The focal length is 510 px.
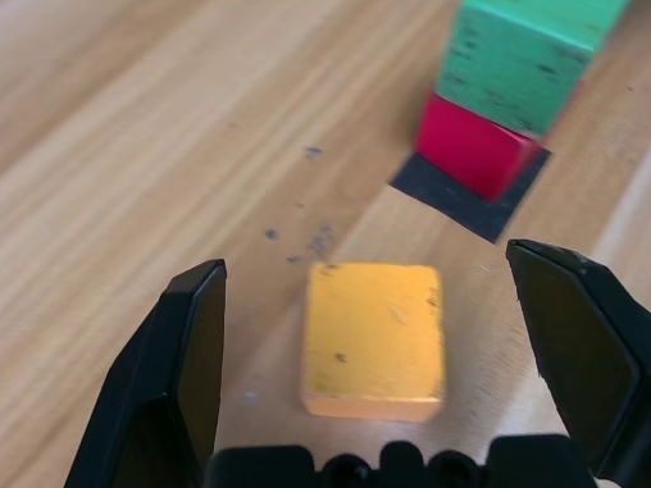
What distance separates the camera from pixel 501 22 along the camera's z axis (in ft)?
0.461

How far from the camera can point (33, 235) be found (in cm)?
19.7

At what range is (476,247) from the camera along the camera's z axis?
19.5 cm

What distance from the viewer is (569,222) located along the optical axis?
19.9cm

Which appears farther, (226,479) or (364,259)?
(364,259)

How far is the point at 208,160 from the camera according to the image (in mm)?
213

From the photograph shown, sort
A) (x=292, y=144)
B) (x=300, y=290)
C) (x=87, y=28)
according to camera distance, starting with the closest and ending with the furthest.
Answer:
(x=300, y=290), (x=292, y=144), (x=87, y=28)

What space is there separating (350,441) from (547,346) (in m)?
0.083

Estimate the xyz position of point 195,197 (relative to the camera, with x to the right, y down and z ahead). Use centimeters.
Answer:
(-5.3, -1.9, 20.5)

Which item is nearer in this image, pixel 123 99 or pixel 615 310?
pixel 615 310

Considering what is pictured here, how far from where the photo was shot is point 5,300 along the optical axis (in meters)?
0.185

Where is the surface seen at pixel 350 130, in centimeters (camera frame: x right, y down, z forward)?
(1.1, -5.0, 22.0)

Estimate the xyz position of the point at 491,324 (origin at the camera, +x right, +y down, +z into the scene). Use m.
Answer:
(0.059, 0.029, 0.181)

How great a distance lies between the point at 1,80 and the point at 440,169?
20.8cm

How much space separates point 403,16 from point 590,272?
0.197 metres

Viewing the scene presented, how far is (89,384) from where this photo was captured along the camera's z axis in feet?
0.561

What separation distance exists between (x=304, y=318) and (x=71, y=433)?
0.087m

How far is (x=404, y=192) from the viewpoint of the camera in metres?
0.206

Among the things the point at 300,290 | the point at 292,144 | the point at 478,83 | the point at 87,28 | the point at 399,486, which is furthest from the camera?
the point at 87,28

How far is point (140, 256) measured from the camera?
193 mm

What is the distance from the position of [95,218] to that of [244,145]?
2.68 inches

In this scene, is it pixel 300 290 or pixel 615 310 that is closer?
pixel 615 310

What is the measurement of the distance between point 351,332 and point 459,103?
0.288 feet
